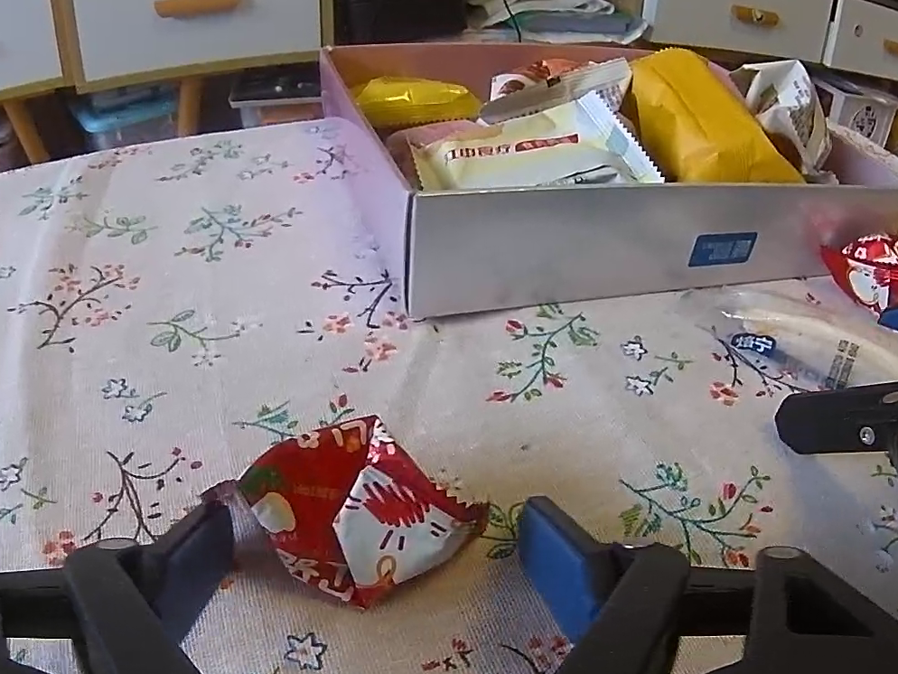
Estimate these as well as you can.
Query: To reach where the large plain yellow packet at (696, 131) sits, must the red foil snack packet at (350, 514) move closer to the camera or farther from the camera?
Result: farther
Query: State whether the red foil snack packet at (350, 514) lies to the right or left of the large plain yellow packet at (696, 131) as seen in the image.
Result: left
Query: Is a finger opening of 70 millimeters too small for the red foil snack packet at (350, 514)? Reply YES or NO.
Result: NO
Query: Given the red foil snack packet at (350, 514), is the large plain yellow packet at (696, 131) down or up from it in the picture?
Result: up
